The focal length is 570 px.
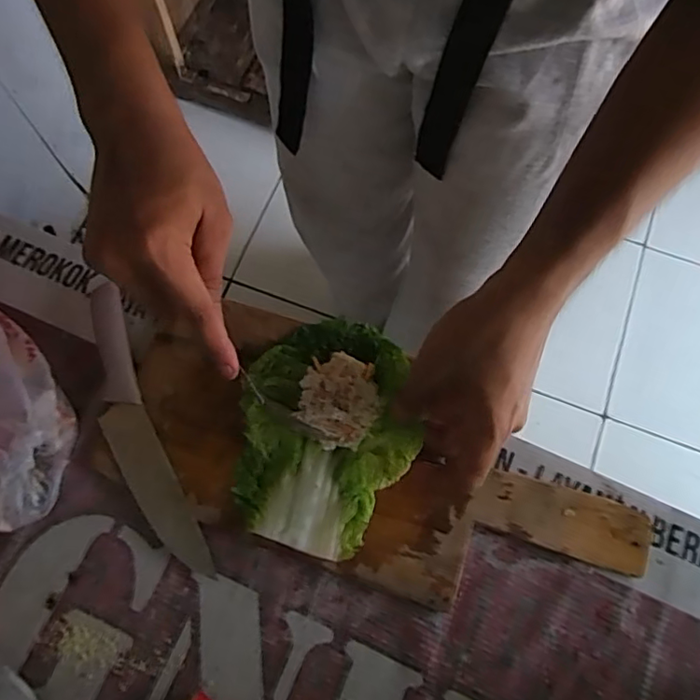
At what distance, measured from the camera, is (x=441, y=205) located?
1.829 feet

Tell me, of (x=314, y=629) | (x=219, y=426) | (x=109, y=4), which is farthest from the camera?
(x=219, y=426)

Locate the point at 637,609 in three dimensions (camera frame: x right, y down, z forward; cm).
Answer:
(18.8, 17.0, 37.3)

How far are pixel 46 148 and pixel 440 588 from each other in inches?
41.18

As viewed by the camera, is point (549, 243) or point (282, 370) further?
point (282, 370)

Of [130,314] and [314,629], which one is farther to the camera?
[130,314]

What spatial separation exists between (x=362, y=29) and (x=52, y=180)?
0.870 meters

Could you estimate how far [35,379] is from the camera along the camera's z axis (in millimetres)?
402

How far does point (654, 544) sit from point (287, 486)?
255 millimetres

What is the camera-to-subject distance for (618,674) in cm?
36.2

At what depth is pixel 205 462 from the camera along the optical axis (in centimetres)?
39.9

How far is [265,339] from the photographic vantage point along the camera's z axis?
430 mm

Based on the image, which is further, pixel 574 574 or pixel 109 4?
pixel 574 574

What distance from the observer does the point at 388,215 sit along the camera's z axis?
75.2cm

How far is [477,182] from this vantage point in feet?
1.676

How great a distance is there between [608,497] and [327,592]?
204 mm

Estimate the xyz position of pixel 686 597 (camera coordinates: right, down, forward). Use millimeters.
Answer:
(225, 166, 381)

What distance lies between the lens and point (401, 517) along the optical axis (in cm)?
38.6

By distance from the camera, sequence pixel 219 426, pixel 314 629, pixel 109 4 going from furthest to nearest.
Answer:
pixel 219 426
pixel 314 629
pixel 109 4

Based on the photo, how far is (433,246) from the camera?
60.1cm

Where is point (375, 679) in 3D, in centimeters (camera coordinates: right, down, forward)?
(1.6, 20.9, 36.2)

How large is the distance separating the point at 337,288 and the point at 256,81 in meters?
0.500

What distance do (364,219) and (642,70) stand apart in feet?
1.512
